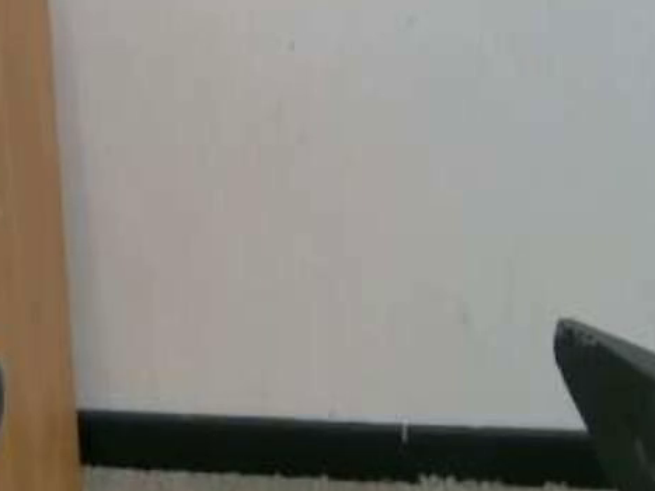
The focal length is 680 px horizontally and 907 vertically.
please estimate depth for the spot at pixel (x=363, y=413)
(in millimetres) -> 775 millimetres.
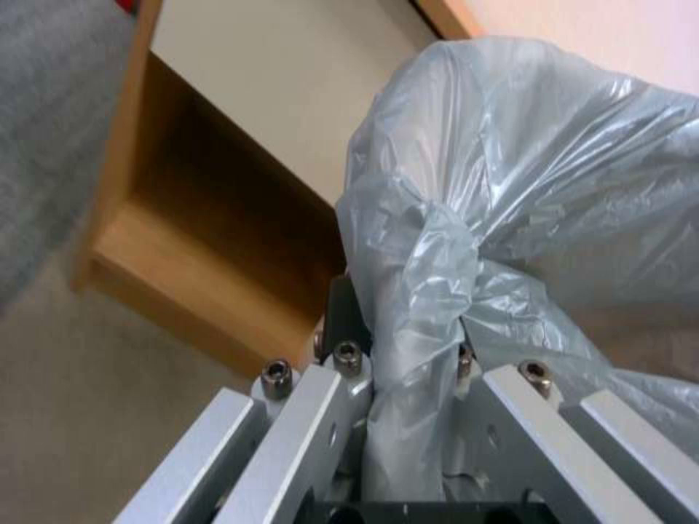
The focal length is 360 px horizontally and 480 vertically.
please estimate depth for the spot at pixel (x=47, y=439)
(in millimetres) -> 350 millimetres.
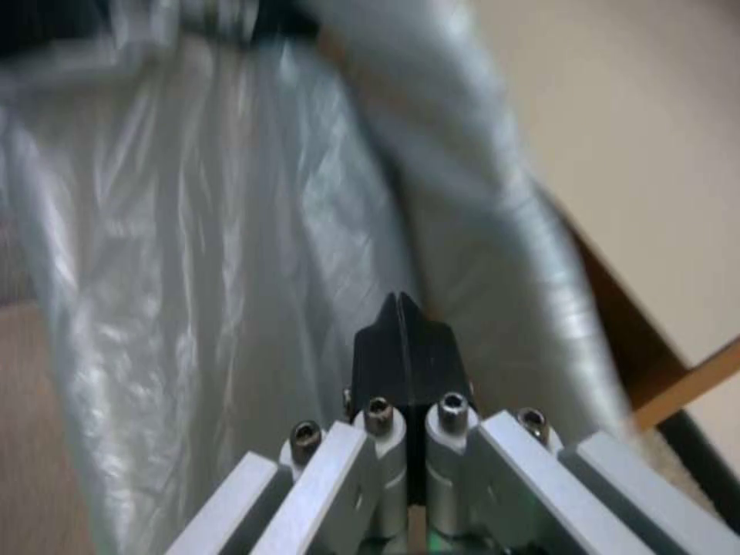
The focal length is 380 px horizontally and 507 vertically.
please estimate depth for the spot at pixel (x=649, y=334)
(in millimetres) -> 304 millimetres.
